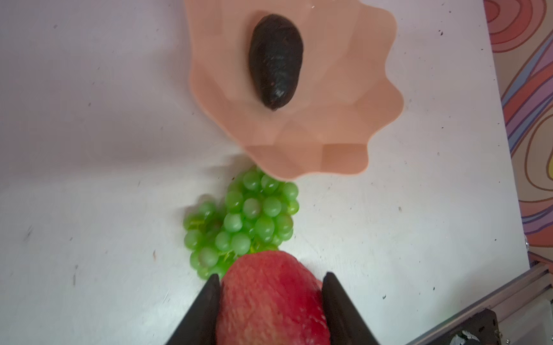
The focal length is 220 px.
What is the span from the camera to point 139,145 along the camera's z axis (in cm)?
21.8

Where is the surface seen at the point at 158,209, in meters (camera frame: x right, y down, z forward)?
(-0.125, 0.036, 0.222)

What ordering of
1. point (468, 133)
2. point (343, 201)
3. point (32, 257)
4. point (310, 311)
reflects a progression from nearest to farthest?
point (310, 311) < point (32, 257) < point (343, 201) < point (468, 133)

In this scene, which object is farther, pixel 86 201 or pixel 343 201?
pixel 343 201

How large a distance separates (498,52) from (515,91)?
3.61 inches

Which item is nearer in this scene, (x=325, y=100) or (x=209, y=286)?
(x=209, y=286)

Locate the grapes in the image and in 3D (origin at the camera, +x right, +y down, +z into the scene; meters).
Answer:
[244, 223], at (-0.031, 0.045, 0.203)

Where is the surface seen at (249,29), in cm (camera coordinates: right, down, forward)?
(-3.2, -15.6, 24.5)

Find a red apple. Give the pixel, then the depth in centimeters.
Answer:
(272, 309), 8.0 centimeters

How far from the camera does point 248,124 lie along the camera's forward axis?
0.230 meters

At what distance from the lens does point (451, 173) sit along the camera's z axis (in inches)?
15.38

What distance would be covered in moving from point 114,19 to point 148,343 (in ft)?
1.030

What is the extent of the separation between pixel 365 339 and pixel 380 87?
10.85 inches

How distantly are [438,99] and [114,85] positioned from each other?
48.4 centimetres

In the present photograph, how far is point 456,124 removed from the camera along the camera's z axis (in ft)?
1.314

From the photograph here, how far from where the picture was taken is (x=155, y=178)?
22.2 centimetres

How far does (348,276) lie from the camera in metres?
0.306

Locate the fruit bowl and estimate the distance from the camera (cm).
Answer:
(341,157), 24.8 cm

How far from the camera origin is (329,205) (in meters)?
0.299

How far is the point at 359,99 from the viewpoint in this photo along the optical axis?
0.928ft
